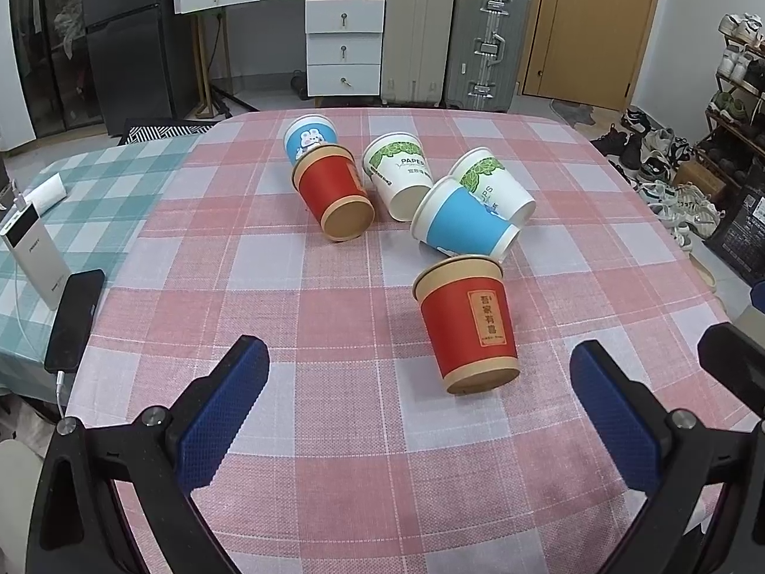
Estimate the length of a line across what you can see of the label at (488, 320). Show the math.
Physical span ~ 4.0 cm
Opposite edges: (481, 290), (495, 345)
Span in the image = sqrt((495 - 481)**2 + (345 - 290)**2) = 57 px
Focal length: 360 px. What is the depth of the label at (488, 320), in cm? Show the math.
Depth = focal length * physical span / span in the image = 360 * 4.0 / 57 = 25.3 cm
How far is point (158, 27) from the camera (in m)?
1.253
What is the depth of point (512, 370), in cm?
22.8
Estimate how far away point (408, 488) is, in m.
0.200
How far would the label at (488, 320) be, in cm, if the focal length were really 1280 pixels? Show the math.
Depth = focal length * physical span / span in the image = 1280 * 4.0 / 57 = 89.8 cm
